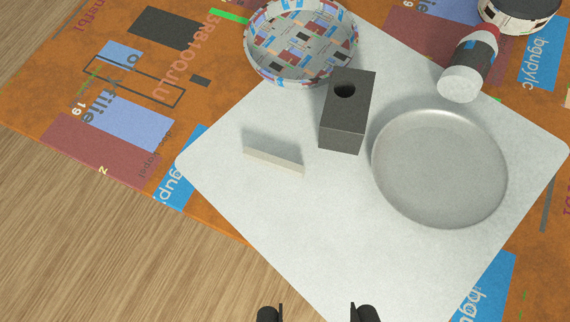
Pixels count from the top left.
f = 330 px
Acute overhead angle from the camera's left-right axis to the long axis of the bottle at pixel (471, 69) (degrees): 58
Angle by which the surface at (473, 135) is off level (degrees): 25
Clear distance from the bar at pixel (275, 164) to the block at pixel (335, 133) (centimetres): 3.3
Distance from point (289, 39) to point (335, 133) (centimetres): 17.4
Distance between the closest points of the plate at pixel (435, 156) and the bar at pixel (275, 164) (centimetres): 7.0
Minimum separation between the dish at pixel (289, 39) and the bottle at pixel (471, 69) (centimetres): 10.1
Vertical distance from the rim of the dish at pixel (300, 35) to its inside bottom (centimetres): 1.9
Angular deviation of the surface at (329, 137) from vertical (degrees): 0
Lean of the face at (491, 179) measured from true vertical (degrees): 68
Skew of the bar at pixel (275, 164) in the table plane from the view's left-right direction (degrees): 22
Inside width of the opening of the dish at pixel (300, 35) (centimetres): 13.5
